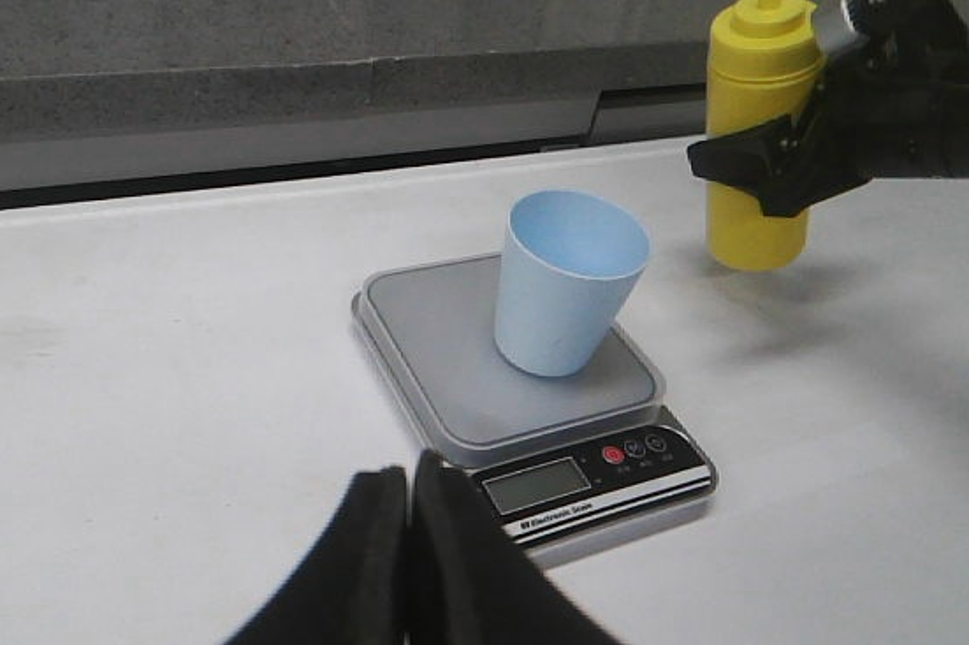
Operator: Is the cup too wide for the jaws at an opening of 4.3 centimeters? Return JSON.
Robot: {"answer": true}
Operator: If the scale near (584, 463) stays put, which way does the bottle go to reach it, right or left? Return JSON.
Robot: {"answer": "left"}
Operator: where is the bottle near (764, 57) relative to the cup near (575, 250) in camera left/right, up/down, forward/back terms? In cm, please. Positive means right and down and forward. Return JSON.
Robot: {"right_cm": 9.8, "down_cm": -10.3, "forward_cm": -1.1}
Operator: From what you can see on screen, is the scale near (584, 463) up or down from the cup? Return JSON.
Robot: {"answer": "down"}
